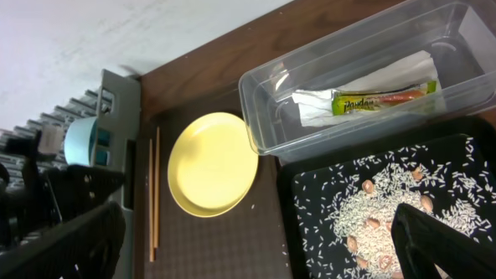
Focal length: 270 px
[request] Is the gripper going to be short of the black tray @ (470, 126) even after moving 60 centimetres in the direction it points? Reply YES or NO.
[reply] NO
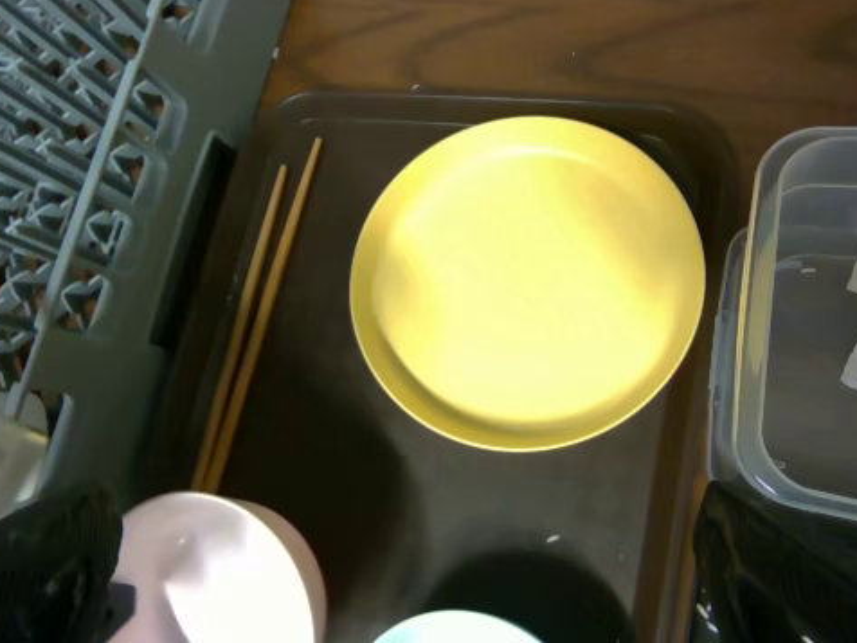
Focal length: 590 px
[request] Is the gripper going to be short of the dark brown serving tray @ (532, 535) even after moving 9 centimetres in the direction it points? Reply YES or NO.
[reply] YES
